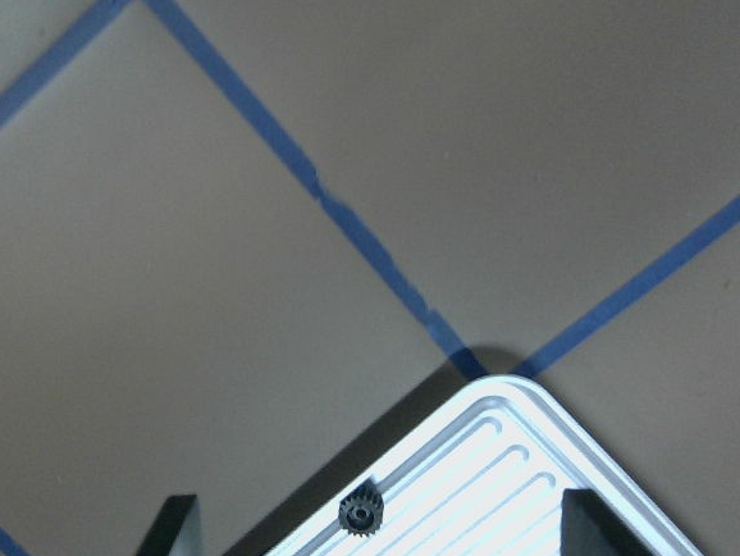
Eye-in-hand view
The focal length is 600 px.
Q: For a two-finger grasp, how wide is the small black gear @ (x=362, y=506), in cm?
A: 2.4 centimeters
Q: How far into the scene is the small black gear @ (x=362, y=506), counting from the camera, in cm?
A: 28.9 centimeters
